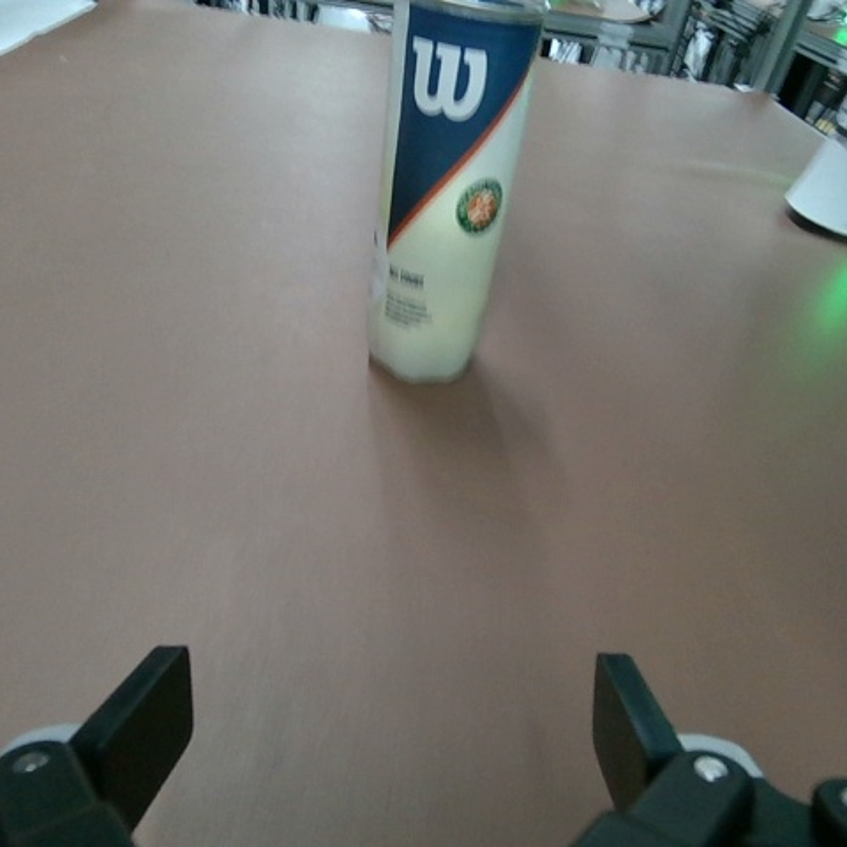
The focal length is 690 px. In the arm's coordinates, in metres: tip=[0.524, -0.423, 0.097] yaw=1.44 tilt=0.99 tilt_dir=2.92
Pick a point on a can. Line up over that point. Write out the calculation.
Can: at (456, 175)
Spot straight below the gripper: below the picture
Error right in the picture: about 0.019 m
Error up in the picture: about 0.257 m
Picture right, in the arm's axes = (cos(yaw), sin(yaw)) = (cos(1.44), sin(1.44)) = (0.130, 0.991)
Picture up, in the arm's axes = (-sin(yaw), cos(yaw)) = (-0.991, 0.130)
Move = error right * picture right + error up * picture up = 0.019 * (0.130, 0.991) + 0.257 * (-0.991, 0.130) = (-0.252, 0.052) m
Goal = tip + move = (0.524, -0.423) + (-0.252, 0.052) = (0.272, -0.371) m
Distance to move = sqrt((-0.252)^2 + 0.052^2) = 0.257 m
Already lined up (within 0.02 m)? 0.257 >= 0.02, so no
